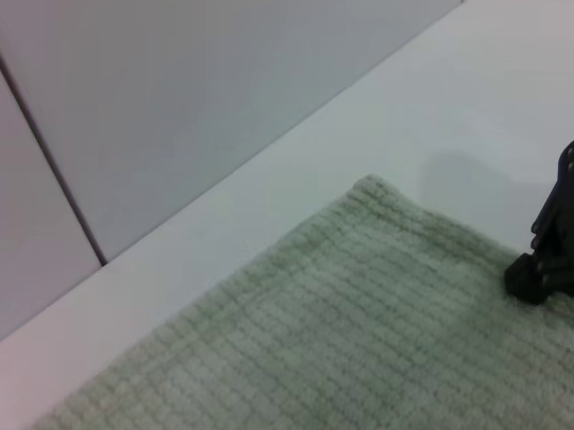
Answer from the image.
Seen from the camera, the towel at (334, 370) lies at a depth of 32cm.
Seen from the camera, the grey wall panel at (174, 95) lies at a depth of 39cm.
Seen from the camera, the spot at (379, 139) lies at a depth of 46cm.
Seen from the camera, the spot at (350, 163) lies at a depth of 44cm.
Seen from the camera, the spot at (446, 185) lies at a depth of 41cm.
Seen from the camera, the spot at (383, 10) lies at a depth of 50cm.
